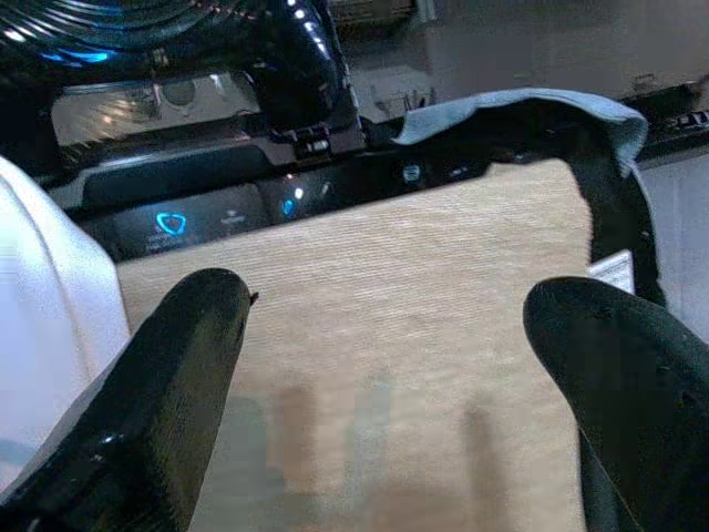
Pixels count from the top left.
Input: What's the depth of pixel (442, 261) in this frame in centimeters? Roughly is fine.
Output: 19 cm
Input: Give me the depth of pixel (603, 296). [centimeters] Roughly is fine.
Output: 8 cm
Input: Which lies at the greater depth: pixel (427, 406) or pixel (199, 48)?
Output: Pixel (199, 48)
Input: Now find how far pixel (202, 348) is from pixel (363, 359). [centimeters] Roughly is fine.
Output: 12 cm
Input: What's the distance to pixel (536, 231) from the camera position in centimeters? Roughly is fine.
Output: 20 cm
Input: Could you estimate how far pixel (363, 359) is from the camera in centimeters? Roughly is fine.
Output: 18 cm
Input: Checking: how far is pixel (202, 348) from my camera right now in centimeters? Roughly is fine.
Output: 7 cm
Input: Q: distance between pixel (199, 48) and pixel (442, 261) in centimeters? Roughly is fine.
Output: 50 cm
